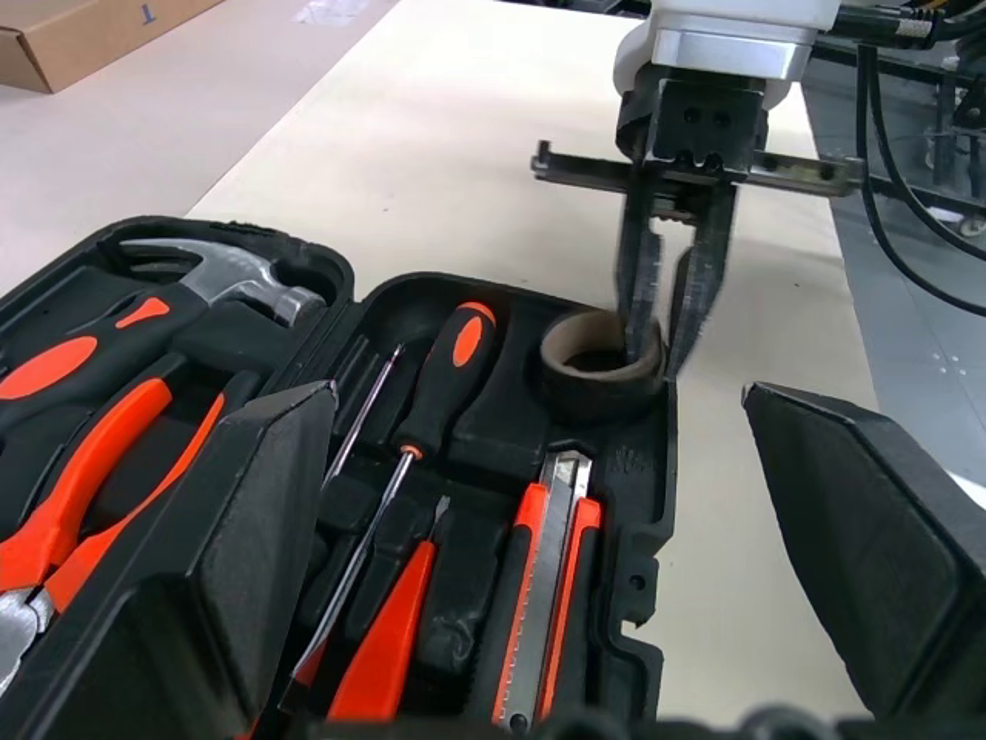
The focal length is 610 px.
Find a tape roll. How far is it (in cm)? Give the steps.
Location: (583, 393)
Edges: (543, 366), (663, 366)
Span in pixels = 663 - 543 = 120 px
True span ~ 4.8 cm
Depth = focal length * true span / span in pixels = 610 * 4.8 / 120 = 24.4 cm
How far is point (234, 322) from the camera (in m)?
0.26
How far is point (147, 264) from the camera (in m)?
0.29
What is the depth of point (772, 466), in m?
0.09
